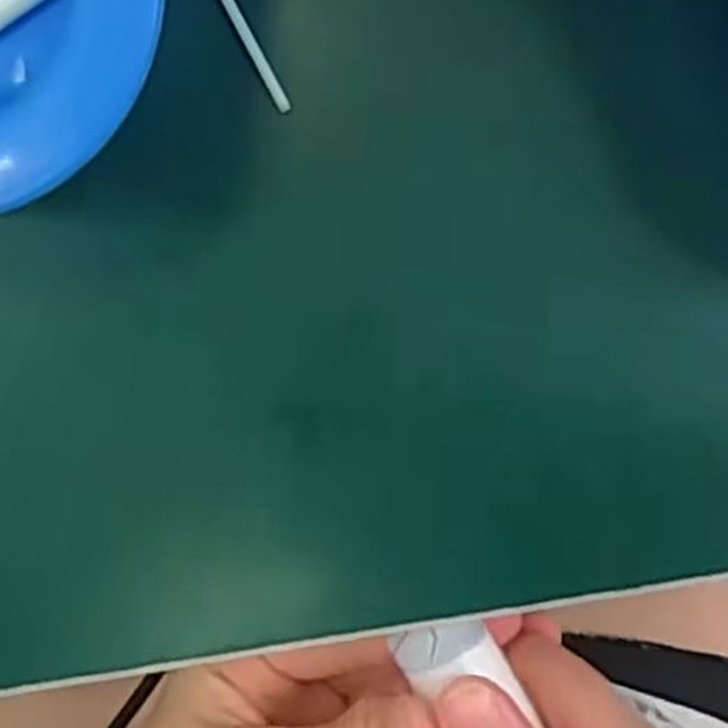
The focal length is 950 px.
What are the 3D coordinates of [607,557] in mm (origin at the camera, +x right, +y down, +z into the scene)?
(51, 39, 206)

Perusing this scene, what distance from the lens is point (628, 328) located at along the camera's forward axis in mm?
208

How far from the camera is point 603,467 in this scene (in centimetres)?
20.7

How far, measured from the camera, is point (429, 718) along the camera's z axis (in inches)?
8.21

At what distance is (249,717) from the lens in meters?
0.24

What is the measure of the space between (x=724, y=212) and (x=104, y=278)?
0.447ft

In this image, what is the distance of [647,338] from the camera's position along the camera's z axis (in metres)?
0.21

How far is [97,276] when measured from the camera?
8.29 inches

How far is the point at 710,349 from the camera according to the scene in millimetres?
206

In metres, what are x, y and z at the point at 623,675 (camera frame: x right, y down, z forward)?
(0.108, 0.125, 0.416)

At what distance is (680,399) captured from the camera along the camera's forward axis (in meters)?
0.21

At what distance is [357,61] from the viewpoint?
0.20m

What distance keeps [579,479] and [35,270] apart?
12.6 centimetres

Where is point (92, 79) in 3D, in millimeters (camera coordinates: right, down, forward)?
(-43, -45, 146)
